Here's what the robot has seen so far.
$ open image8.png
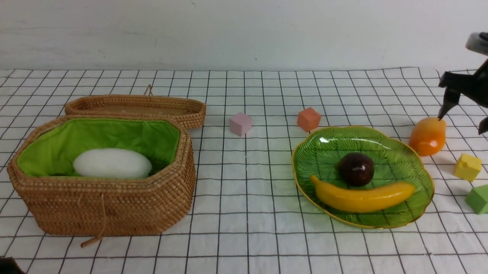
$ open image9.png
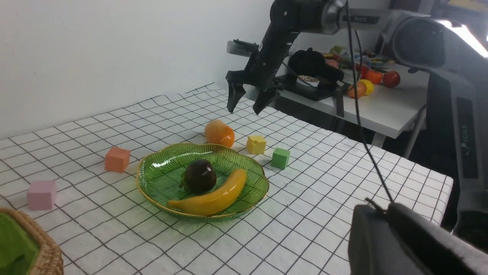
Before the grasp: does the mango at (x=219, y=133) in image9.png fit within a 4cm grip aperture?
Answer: No.
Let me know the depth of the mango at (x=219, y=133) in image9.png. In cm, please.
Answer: 81.8cm.
